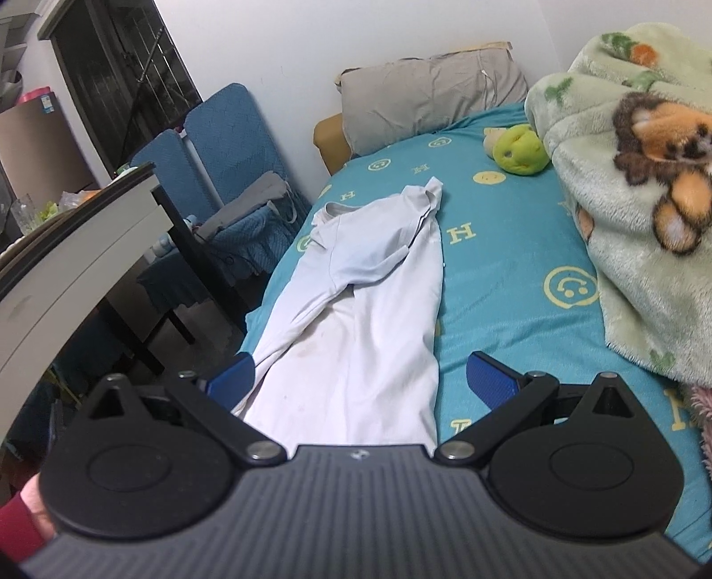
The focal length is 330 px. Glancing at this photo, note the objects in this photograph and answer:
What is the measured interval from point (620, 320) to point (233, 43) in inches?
61.24

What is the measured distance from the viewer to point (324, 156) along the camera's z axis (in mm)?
1237

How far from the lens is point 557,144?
29.1 centimetres

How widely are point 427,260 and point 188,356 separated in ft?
4.422

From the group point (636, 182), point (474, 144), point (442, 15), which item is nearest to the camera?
point (636, 182)

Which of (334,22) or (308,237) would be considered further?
(334,22)

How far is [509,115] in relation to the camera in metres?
0.873

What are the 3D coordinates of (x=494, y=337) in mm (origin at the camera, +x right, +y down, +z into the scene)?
(131, 60, 306)

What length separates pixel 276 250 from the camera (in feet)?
3.779

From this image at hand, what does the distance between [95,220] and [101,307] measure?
84.3 centimetres

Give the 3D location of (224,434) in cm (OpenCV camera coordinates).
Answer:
(-2.9, 3.3, 6.0)

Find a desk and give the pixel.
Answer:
(76,250)

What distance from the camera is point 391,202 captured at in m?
0.573

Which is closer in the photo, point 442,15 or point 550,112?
point 550,112

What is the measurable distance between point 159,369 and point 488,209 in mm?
1577

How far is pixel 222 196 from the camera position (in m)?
1.422

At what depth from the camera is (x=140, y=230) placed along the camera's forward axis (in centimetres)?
70.0

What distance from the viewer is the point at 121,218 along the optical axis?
2.097ft
